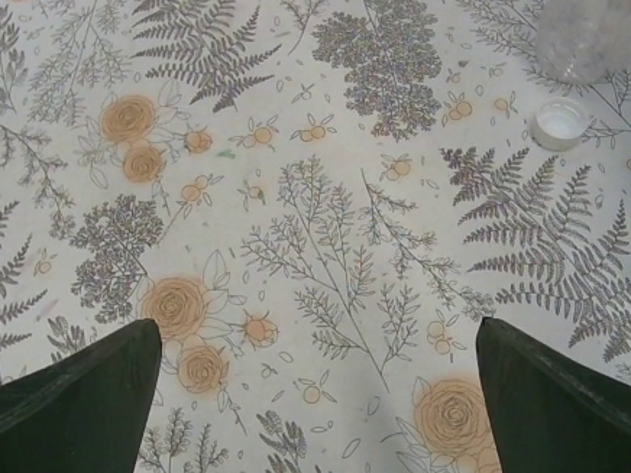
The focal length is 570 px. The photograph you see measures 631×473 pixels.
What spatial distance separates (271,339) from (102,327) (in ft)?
0.337

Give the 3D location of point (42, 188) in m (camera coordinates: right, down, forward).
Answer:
(-0.183, -0.032, 0.383)

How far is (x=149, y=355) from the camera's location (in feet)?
0.461

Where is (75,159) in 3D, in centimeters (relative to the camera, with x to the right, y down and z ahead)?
(-16.3, -5.2, 38.9)

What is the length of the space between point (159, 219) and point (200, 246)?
0.035 meters

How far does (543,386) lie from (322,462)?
0.212 m

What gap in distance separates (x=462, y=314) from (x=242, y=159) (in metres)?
0.170

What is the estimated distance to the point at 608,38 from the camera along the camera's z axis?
33.0 cm

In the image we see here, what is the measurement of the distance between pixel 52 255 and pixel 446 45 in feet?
0.971

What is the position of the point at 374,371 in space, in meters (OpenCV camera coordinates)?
(0.032, 0.073, 0.307)

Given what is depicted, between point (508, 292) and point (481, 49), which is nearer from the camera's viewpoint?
point (508, 292)

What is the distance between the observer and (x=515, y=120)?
0.364 m

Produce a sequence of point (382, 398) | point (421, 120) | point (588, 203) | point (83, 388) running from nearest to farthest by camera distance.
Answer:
point (83, 388), point (382, 398), point (588, 203), point (421, 120)

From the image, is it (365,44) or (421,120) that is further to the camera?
(365,44)

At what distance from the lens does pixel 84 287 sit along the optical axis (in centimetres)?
34.8

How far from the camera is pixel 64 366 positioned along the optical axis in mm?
106

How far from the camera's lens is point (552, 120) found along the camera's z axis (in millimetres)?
355

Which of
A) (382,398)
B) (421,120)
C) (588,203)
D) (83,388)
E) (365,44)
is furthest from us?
(365,44)

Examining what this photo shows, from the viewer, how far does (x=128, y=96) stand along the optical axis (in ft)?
1.339

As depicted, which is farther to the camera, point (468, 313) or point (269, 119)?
point (269, 119)

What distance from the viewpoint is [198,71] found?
0.410 m

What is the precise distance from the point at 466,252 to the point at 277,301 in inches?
4.48

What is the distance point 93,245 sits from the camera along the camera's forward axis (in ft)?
1.181
